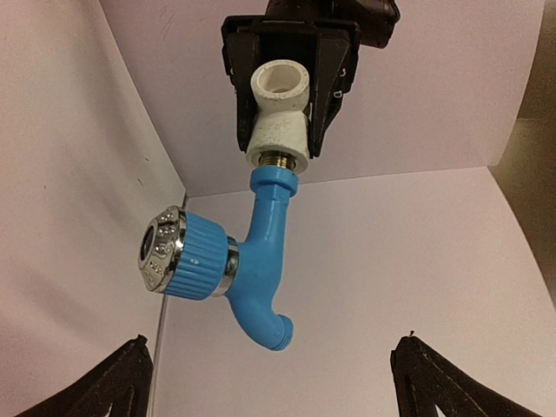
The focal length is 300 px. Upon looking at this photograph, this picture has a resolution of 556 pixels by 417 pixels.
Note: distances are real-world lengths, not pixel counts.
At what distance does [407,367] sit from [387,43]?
0.279 metres

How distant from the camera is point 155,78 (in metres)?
0.576

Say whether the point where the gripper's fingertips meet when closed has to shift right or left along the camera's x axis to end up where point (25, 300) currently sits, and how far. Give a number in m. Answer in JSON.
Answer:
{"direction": "left", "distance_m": 0.289}

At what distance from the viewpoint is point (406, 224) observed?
0.703 meters

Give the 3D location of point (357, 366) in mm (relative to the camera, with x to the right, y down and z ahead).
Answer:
(166, 304, 511)

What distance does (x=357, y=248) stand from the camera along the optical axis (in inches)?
27.06

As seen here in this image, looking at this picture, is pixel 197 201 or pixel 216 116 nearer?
pixel 216 116

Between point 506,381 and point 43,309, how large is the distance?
31.20 inches

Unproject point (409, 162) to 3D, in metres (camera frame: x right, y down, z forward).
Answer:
(0.388, -0.133, 0.777)

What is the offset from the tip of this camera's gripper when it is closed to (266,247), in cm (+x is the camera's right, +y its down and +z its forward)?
(-0.5, -3.3, 5.1)

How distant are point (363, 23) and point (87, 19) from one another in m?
0.481

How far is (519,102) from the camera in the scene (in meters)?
0.591

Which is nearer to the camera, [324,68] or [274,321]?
[274,321]

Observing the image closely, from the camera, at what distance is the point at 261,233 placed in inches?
5.86

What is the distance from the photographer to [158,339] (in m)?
0.566

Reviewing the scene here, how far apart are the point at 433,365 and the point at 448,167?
883mm

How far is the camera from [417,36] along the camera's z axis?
50.4 centimetres

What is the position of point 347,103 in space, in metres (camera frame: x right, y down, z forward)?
(0.173, -0.242, 0.645)

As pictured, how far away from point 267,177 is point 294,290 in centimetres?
52.9

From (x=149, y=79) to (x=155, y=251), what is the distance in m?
0.594

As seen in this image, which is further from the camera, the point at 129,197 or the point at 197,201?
the point at 197,201

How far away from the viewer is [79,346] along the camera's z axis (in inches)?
12.85

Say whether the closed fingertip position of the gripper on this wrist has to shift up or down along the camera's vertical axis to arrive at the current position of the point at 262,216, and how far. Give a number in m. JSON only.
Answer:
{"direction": "up", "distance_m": 0.047}

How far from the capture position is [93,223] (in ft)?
1.357

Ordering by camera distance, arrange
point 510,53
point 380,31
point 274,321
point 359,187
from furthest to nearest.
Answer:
point 359,187 > point 510,53 > point 380,31 > point 274,321

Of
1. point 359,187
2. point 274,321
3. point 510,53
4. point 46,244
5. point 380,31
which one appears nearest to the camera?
point 274,321

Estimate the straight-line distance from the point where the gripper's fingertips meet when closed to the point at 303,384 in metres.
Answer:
0.504
